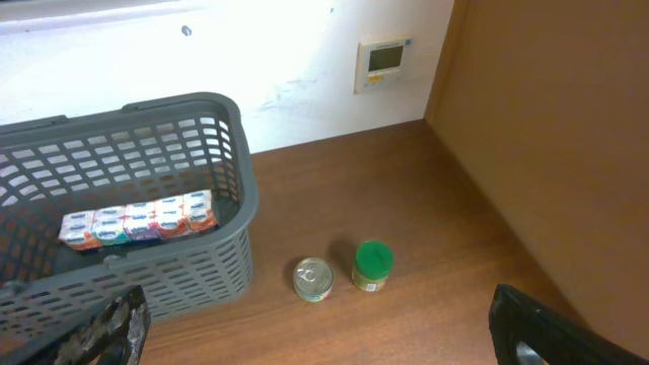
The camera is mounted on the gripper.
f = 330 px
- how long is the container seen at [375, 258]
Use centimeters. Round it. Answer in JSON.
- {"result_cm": 9}
